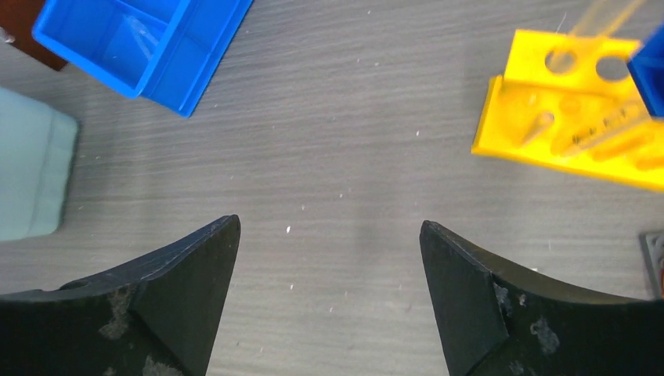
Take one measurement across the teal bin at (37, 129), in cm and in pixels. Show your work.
Actual size ≈ 17.4 cm
Edge pixels: (39, 102), (39, 235)
Size in the image = 235 - 102 = 133 px
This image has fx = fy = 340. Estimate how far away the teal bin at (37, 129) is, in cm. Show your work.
Distance from the camera = focal length × actual size / size in the image = 340 × 17.4 / 133 = 44.5 cm
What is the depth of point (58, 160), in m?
0.456
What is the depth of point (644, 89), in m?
0.148
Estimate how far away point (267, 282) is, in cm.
37.8
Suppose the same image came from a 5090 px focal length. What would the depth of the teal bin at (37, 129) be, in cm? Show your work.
Distance from the camera = focal length × actual size / size in the image = 5090 × 17.4 / 133 = 665.9 cm
